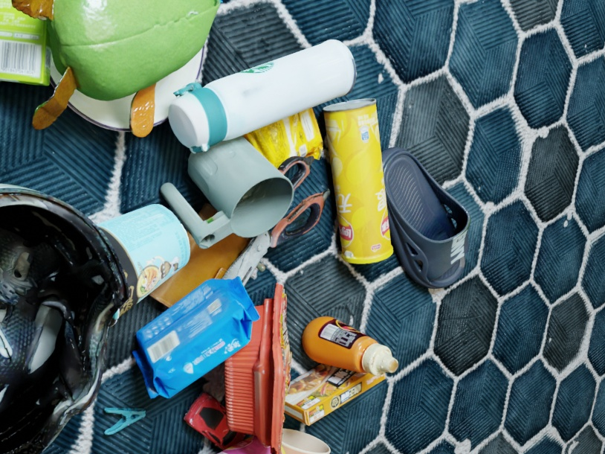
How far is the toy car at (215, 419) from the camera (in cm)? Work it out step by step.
Opposite edges: (192, 403), (238, 442)
Real size parallel to the image plane: about 7.9 cm
Size in the image = sqrt((238 - 192)^2 + (442 - 403)^2) = 60 px
Focal length: about 680 px
Distance = focal length * real size / size in the image = 680 * 7.9 / 60 = 89.5 cm
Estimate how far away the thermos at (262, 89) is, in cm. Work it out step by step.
Opposite edges: (171, 128), (353, 56)
Real size parallel to the image plane: about 21.8 cm
Size in the image = sqrt((353 - 171)^2 + (128 - 56)^2) = 196 px
Distance = focal length * real size / size in the image = 680 * 21.8 / 196 = 75.6 cm
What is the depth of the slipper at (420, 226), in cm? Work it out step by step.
Opposite edges: (411, 154), (428, 287)
Real size parallel to the image plane: about 20.0 cm
Size in the image = sqrt((428 - 411)^2 + (287 - 154)^2) = 134 px
Distance = focal length * real size / size in the image = 680 * 20.0 / 134 = 101.5 cm
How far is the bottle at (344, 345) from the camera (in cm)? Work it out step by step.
Opposite edges: (305, 327), (394, 372)
Real size parallel to the image plane: about 13.4 cm
Size in the image = sqrt((394 - 305)^2 + (372 - 327)^2) = 100 px
Distance = focal length * real size / size in the image = 680 * 13.4 / 100 = 91.1 cm
